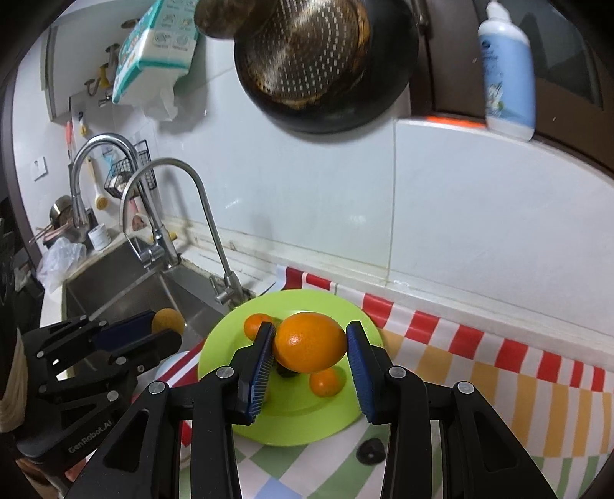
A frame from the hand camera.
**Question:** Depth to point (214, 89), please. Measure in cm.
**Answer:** 28.5

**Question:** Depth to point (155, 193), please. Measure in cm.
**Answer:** 60.8

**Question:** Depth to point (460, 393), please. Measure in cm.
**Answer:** 6.1

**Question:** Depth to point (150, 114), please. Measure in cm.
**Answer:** 33.6

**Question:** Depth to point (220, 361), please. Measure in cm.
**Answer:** 26.0

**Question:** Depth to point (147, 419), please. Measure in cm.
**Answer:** 5.2

